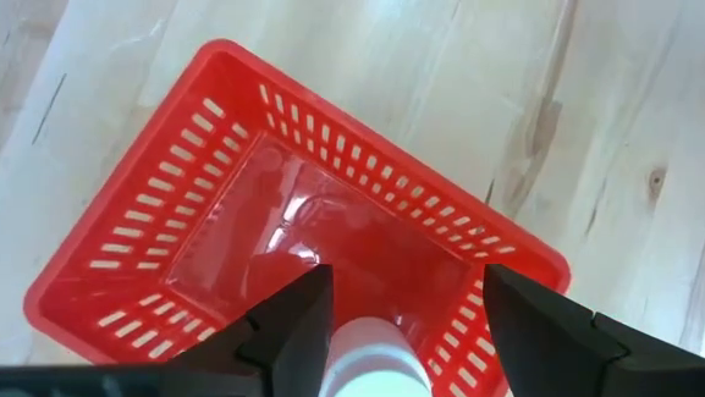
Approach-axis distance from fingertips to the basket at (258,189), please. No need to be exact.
approximately 83 millimeters
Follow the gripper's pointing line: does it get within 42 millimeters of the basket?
no
